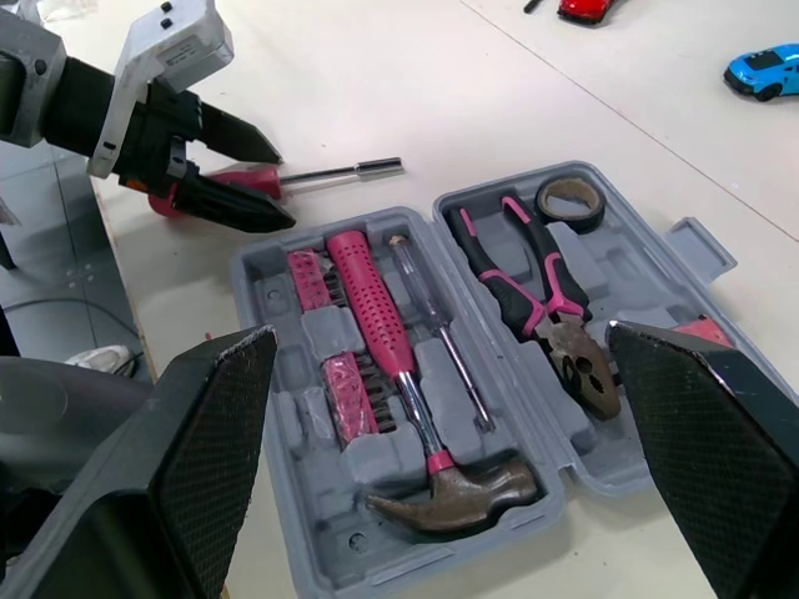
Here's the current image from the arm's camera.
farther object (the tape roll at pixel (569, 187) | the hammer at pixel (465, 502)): tape roll
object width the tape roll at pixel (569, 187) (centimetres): 4
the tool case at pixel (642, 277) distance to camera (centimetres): 28
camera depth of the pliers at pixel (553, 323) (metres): 0.26
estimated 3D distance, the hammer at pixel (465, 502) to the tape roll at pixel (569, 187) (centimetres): 22
